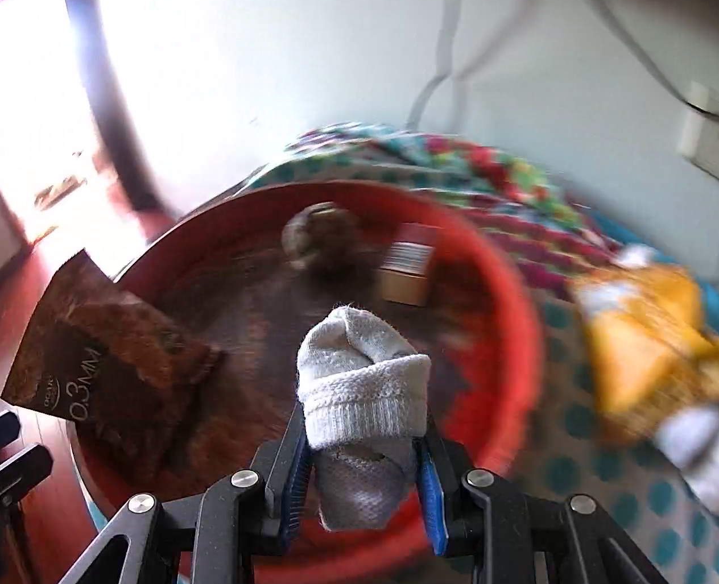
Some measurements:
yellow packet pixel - (648, 336)
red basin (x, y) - (511, 336)
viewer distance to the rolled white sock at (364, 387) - 92 millimeters
